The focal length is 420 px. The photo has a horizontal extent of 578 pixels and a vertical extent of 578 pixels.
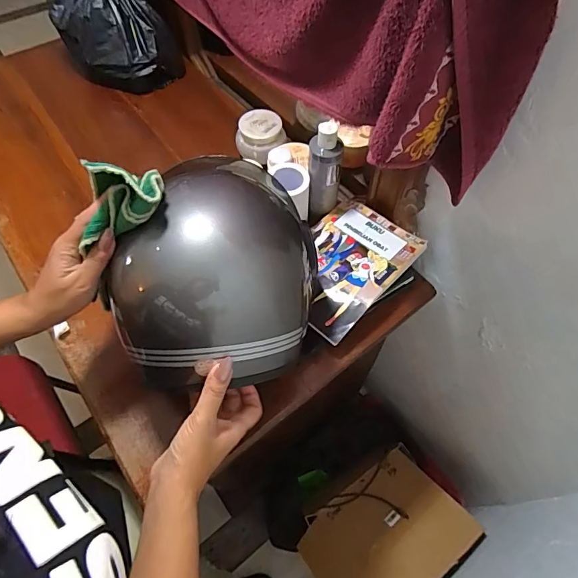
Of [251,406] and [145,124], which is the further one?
[145,124]

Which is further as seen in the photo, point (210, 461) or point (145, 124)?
point (145, 124)

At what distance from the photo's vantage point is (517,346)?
0.642 metres

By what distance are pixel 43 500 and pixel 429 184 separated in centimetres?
54.3

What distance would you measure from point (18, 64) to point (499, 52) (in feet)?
3.191

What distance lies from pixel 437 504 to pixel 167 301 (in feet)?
2.707

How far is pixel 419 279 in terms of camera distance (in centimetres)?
63.0

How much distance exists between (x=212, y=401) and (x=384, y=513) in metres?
0.737

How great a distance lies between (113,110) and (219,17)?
300 mm

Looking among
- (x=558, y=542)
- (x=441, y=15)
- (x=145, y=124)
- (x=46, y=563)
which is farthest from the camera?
(x=145, y=124)

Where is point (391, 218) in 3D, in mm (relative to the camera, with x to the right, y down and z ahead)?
(164, -113, 651)

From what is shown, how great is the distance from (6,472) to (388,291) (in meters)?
0.473

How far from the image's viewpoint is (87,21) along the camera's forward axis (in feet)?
2.613

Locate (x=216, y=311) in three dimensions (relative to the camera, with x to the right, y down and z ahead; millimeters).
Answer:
(-74, 22, 444)

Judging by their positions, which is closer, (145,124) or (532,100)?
(532,100)

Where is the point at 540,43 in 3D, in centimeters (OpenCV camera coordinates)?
(21.1, -20.6, 33.2)

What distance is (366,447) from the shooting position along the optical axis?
3.853ft

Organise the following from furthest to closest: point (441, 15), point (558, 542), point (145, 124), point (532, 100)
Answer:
point (145, 124), point (558, 542), point (532, 100), point (441, 15)

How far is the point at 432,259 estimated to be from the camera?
0.675m

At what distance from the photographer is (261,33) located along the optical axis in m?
0.613

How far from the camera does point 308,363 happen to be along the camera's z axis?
1.845 feet

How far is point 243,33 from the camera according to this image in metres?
0.646

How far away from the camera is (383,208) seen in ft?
2.198
